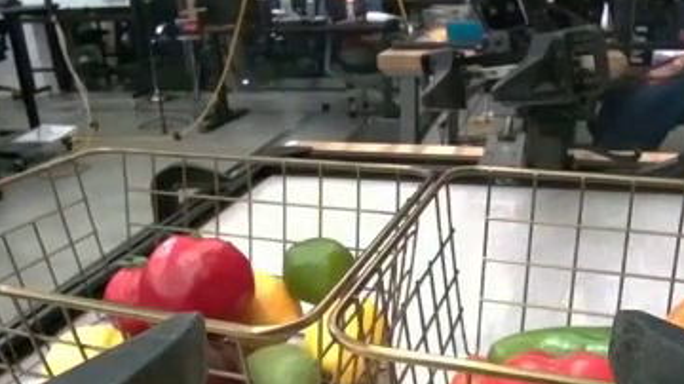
Please verify whether the lens is less than 0.6 metres from pixel (422,160).
Nope.
What's the 3D distance pixel (8,204) to pixel (170,170)? In m, please. Just the number.
3.23
need distance pixel (97,63) to pixel (202,97)
In m, please. Just the number.
0.85
Would you say pixel (2,253) lies more than 7 metres from where the camera is?
Nope.
Quick one: depth of pixel (230,230)? In m, please. Just the number.
0.66
Please determine how far apart pixel (230,230) and pixel (2,253) are. In m, please. Just the number.
2.66
How far off is pixel (8,204) from whoever took this picture? In m, please. Just the number.
3.51
